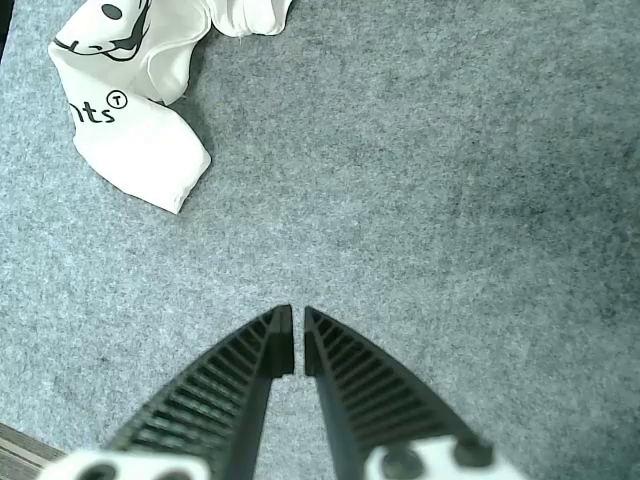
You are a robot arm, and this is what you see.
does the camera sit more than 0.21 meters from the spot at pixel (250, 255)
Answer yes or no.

Yes

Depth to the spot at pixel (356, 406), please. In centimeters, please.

The spot at pixel (356, 406) sits about 9.1 centimeters away.

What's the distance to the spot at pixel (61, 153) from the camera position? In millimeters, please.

Roughly 347 millimeters from the viewpoint.

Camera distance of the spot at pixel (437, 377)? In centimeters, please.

The camera is 26.4 centimeters from the spot at pixel (437, 377).

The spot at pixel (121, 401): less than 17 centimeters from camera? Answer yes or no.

No

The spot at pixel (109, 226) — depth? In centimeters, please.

That's 33.2 centimeters.

